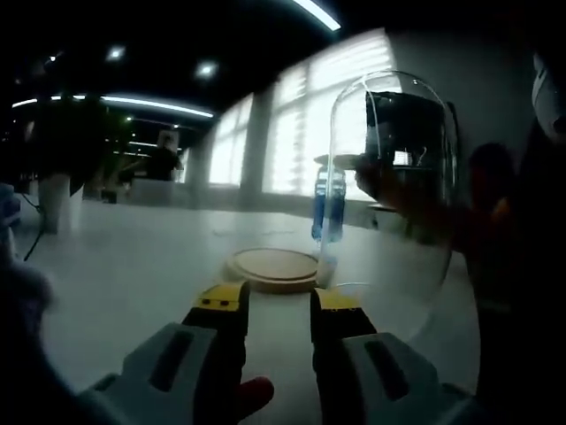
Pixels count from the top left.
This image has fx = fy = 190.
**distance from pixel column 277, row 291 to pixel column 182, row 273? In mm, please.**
148 millimeters

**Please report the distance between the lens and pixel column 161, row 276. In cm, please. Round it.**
21 centimeters

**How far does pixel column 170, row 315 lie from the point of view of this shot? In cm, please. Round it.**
14 centimeters

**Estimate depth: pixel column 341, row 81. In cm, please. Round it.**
151 centimeters

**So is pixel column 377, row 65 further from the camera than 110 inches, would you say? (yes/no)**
No

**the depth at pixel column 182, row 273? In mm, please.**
242 millimeters

